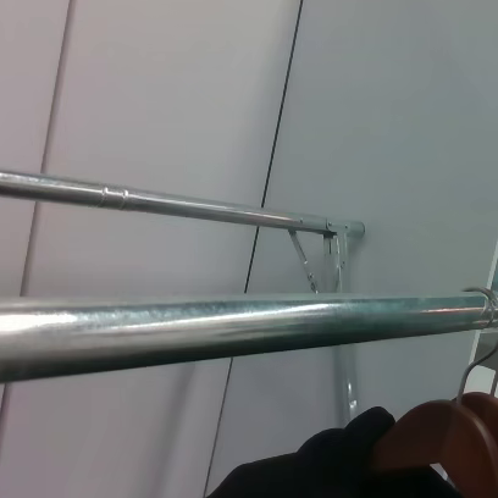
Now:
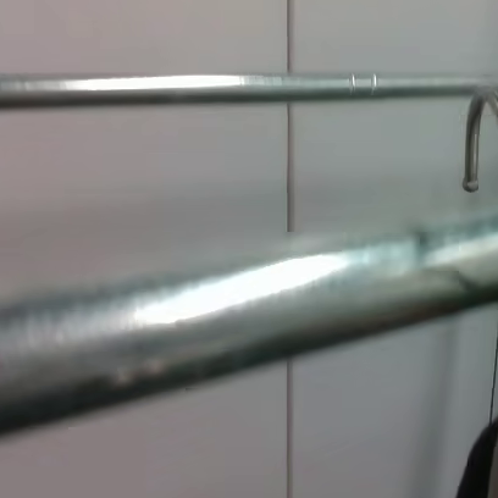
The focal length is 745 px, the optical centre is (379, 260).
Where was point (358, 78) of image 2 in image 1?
[110, 191]
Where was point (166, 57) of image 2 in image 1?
out of view
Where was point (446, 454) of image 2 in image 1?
out of view
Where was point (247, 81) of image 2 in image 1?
[4, 177]
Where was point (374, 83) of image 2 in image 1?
[125, 196]
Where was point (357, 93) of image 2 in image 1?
[108, 201]
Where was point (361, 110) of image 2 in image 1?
[107, 216]
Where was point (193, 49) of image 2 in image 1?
out of view
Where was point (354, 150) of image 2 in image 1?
[94, 251]
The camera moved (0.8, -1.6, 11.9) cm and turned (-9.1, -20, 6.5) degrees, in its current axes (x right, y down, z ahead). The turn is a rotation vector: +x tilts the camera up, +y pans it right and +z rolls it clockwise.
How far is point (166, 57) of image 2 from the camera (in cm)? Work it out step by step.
Match in image 1: out of view, so can't triangulate
Depth by eye ≈ 71.5 cm
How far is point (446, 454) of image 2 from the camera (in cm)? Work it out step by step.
Match in image 1: out of view, so can't triangulate
Depth by eye ≈ 119.9 cm
